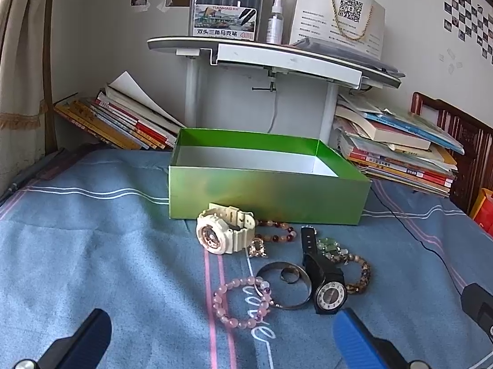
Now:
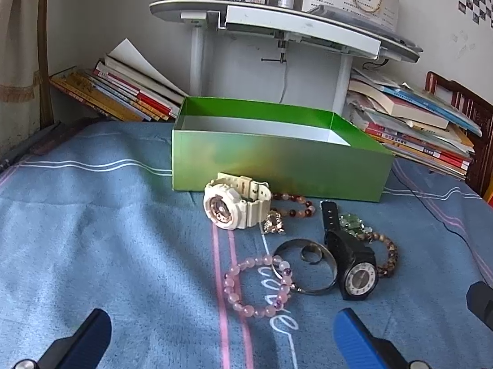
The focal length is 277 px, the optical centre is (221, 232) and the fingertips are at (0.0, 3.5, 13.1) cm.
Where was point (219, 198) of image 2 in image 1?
[210, 227]
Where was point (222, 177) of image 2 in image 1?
[213, 207]
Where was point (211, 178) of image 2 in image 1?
[203, 208]
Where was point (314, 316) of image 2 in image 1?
[290, 328]
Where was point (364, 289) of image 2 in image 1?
[334, 304]
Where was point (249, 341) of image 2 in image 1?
[233, 347]
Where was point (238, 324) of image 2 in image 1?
[225, 333]
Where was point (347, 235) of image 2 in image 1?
[322, 258]
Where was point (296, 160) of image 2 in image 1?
[281, 190]
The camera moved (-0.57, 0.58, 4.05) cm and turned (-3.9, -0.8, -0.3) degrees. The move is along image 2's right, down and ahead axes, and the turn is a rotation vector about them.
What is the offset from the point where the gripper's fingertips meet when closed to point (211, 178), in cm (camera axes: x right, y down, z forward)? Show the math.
Match in image 1: (203, 208)
Lens distortion: too large to triangulate
Depth by eye ≈ 30.0 cm
Right of the camera ≈ -1.1 cm
Down from the camera ≈ -6.0 cm
Offset = (right, down, depth) − fingertips = (-1.1, -6.0, 30.0) − (0.0, 3.5, 13.1) = (-1.1, -9.5, 16.9) cm
Between the fingers? no
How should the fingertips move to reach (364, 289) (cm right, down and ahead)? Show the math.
Match in image 1: (334, 304)
Lens distortion: too large to triangulate
Depth by eye ≈ 19.5 cm
Right of the camera ≈ 11.3 cm
Down from the camera ≈ 4.5 cm
Offset = (right, down, depth) − fingertips = (11.3, 4.5, 19.5) − (0.0, 3.5, 13.1) = (11.3, 1.0, 6.4) cm
Between the fingers? no
